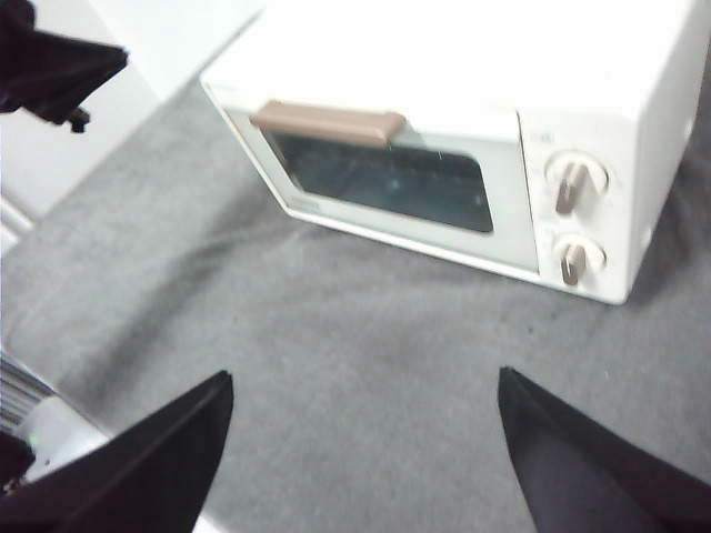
Looking at this photo, what's the depth of the handle at pixel (x=367, y=128), in mm? Number only.
346
The handle at pixel (x=367, y=128) less wide than 13 millimetres? Write 1 for yes and 0 for no.
0
